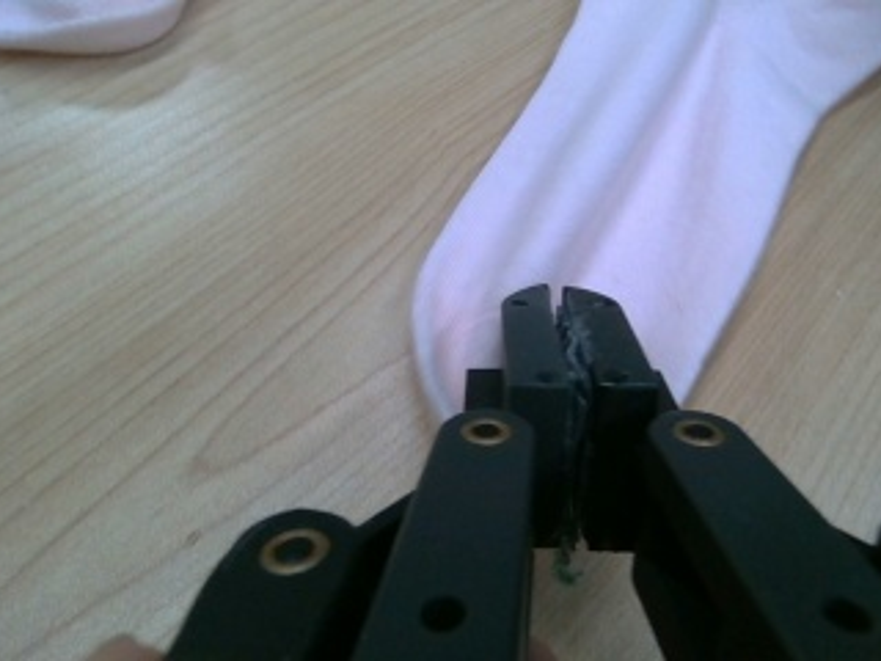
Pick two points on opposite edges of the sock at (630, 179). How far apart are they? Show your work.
Physical size ≈ 6.4 cm
Edges: (522, 113), (759, 259)
Apparent size = √((759 - 522)² + (259 - 113)²) = 278 px
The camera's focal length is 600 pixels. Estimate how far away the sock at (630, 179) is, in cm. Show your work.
Depth = focal length × physical size / apparent size = 600 × 6.4 / 278 = 13.8 cm
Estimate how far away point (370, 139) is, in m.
0.14
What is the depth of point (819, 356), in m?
0.12
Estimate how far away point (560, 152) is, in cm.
13.8
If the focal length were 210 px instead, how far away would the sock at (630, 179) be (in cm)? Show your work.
Depth = focal length × physical size / apparent size = 210 × 6.4 / 278 = 4.8 cm
